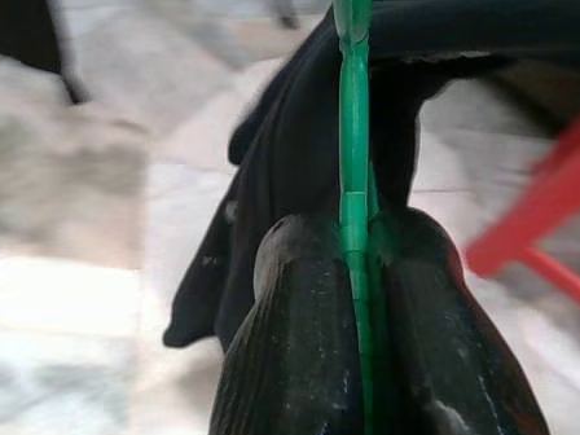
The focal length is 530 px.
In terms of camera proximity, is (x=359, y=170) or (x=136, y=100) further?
(x=136, y=100)

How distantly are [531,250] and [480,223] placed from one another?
17.7cm

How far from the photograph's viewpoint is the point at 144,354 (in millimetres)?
824

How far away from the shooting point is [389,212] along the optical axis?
0.087m

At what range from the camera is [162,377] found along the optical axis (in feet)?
2.659

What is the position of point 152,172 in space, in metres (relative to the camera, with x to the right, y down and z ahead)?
(-0.253, -0.082, 0.981)

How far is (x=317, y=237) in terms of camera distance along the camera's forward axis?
0.080 m

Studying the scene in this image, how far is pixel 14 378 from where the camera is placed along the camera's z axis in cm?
79.0

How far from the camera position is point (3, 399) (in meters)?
0.775

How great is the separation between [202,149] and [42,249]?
330 millimetres

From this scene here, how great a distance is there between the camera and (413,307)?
0.207 ft

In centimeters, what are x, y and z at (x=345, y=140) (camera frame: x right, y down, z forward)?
(1.1, -1.5, 10.2)

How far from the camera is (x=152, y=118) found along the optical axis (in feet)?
3.430

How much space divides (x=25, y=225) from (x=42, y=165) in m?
0.123

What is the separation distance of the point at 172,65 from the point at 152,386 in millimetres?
664

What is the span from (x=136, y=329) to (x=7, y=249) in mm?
258

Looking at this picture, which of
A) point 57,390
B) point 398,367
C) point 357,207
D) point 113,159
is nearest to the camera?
point 398,367

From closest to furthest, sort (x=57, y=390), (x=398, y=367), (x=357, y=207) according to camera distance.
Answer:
(x=398, y=367), (x=357, y=207), (x=57, y=390)

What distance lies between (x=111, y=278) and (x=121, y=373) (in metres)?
0.155

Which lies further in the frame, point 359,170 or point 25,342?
point 25,342

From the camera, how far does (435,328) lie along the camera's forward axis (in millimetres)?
60

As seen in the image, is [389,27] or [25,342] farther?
[25,342]

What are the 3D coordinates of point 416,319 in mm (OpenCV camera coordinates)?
(15, 12, 62)
